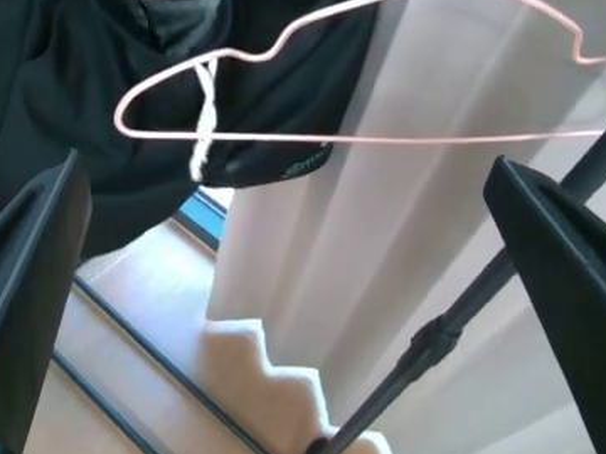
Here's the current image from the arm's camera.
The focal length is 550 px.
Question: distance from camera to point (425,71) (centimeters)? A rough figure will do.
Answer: approx. 68 centimeters

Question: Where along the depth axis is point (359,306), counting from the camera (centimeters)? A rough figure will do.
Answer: approx. 109 centimeters

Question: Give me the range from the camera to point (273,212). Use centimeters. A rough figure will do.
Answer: approx. 103 centimeters

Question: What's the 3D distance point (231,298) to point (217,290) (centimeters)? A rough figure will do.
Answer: approx. 5 centimeters

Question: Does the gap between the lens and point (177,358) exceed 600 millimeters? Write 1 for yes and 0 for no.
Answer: 1

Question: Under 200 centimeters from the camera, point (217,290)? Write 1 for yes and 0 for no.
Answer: 1

